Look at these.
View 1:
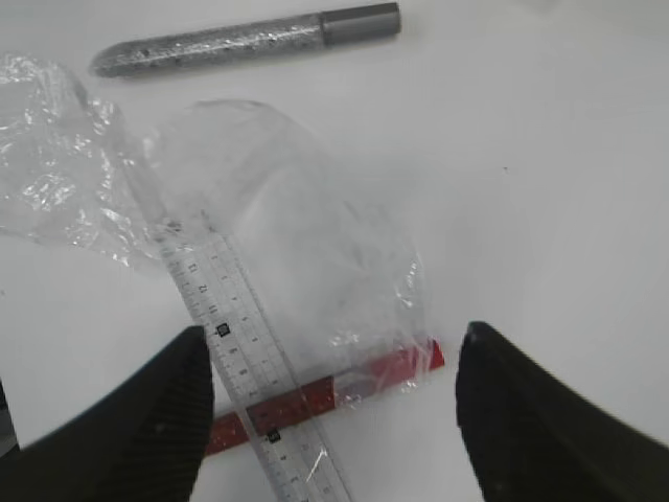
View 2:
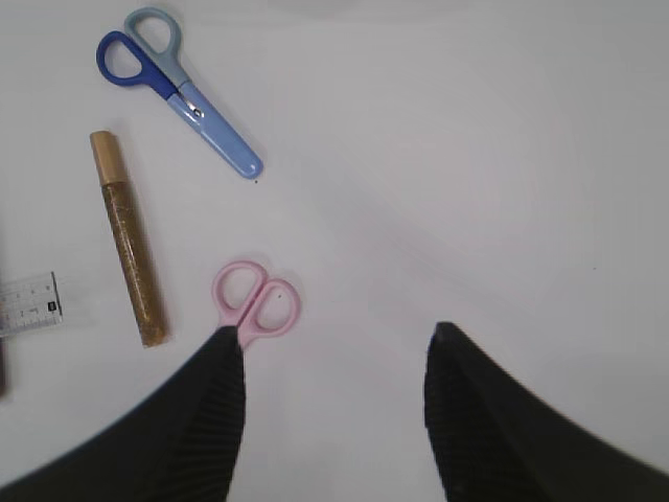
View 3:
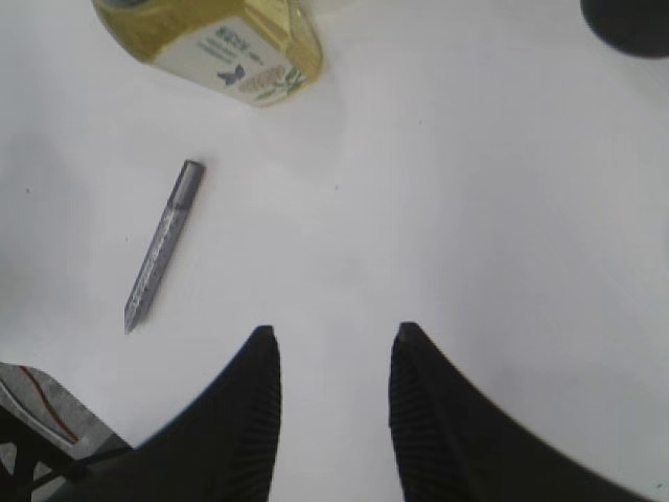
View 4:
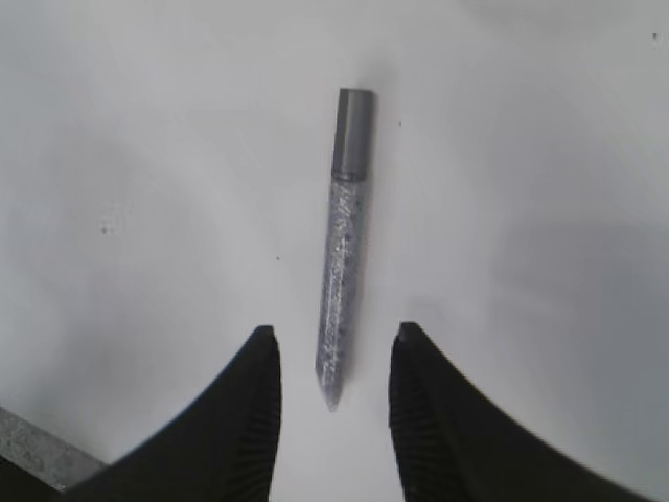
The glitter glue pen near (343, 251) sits 8.1 cm from the gripper's fingertips.
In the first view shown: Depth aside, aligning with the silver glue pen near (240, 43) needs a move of 3.5 cm to the left and 5.6 cm up.
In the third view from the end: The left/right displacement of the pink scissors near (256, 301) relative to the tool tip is 4.2 cm to the left.
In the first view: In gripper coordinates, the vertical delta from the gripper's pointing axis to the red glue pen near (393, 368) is 8.1 cm down.
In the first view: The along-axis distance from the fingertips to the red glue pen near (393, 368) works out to 8.7 cm.
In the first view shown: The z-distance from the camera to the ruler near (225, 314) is 23.0 cm.
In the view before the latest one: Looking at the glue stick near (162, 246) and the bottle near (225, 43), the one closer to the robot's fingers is the bottle.
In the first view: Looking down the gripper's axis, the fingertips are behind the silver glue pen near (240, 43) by 12.9 cm.
